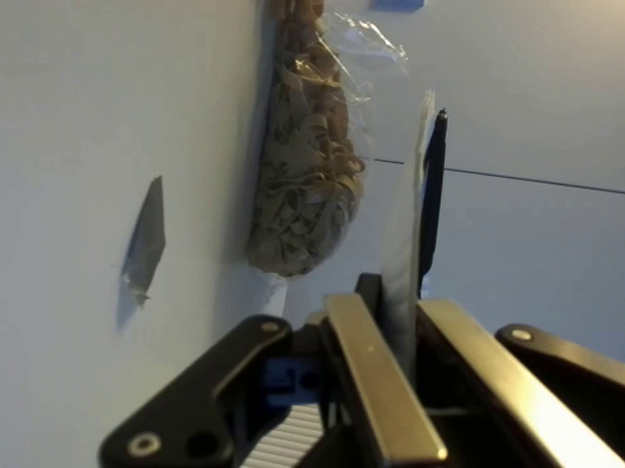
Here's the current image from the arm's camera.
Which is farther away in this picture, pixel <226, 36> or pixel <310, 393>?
Pixel <226, 36>
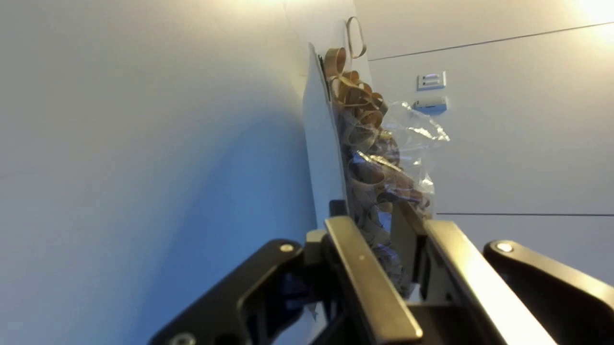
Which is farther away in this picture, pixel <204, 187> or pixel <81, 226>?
Pixel <204, 187>
